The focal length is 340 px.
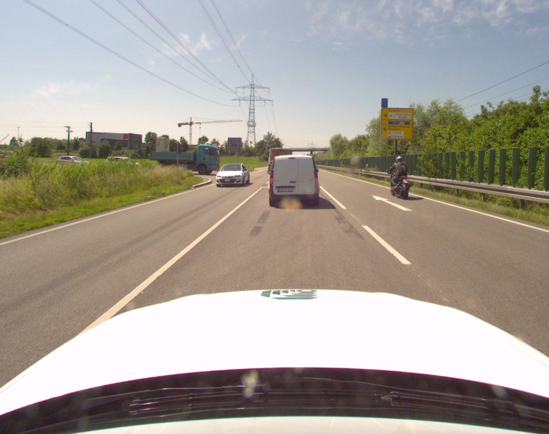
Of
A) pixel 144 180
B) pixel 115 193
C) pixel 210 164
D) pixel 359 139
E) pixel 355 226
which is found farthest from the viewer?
pixel 359 139

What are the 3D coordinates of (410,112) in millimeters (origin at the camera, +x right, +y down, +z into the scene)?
(10709, -8125, 25725)

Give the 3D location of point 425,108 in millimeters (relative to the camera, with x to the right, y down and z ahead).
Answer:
(12011, -8549, 25936)

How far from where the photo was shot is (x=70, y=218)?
31.9ft

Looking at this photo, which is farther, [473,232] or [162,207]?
[162,207]

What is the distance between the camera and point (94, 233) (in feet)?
25.7

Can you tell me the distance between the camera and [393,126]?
26.2m

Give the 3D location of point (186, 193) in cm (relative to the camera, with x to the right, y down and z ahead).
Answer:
(-455, -130, 1791)

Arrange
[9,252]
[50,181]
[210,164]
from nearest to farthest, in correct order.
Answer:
1. [9,252]
2. [50,181]
3. [210,164]

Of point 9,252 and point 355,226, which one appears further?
point 355,226

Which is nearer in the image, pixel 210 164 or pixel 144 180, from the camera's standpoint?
pixel 144 180

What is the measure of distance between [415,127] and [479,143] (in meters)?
11.1

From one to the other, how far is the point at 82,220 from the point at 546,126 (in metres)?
16.7

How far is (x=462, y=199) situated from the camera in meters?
12.5

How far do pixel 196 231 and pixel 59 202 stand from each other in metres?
7.86

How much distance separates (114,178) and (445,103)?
24.9 m

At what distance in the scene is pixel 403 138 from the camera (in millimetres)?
26203

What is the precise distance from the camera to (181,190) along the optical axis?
61.7ft

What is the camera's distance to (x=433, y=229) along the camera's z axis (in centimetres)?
753

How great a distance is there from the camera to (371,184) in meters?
22.3

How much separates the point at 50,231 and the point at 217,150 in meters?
30.9

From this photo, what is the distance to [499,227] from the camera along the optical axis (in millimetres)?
7666

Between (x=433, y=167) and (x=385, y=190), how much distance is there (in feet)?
8.84
